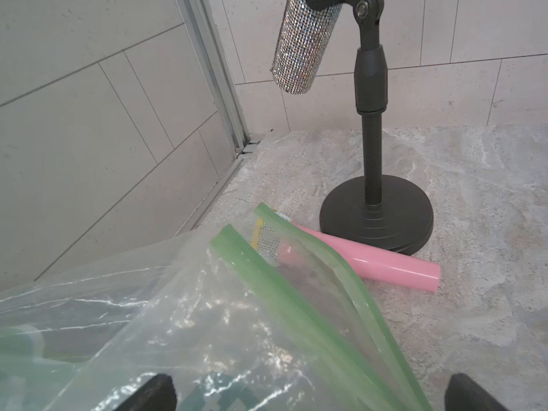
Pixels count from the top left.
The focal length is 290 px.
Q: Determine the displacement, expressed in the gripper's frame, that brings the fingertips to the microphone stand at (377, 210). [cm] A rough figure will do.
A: 6 right; 3 down; 19 forward
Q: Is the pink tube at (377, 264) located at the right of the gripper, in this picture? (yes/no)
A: yes
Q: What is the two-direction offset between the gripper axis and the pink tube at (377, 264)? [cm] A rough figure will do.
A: 5 right; 5 down
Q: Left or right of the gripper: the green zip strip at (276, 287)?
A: left
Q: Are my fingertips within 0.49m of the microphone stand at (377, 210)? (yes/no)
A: yes
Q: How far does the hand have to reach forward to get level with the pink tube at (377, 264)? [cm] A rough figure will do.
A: 13
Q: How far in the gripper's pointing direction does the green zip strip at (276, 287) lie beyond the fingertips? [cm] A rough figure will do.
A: 3
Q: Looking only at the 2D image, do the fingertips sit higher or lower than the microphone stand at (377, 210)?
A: lower
